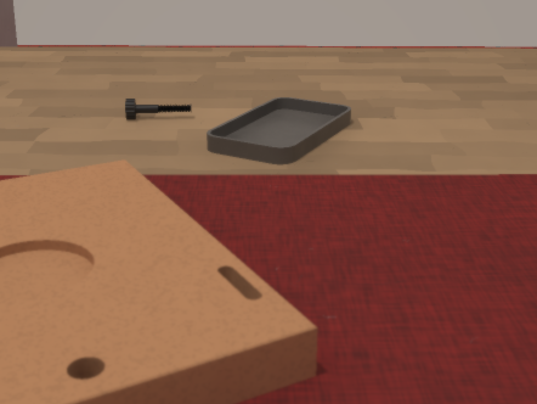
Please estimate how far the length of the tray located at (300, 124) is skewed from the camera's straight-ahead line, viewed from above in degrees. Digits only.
28
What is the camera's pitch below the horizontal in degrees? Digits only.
23
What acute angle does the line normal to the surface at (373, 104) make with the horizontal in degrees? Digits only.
90
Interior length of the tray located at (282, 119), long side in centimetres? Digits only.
10
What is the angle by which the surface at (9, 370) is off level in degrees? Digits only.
0
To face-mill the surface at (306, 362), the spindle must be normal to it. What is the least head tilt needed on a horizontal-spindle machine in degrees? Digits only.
0
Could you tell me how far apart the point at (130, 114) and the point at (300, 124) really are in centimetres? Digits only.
11
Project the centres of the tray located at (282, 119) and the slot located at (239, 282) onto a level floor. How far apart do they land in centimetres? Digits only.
23
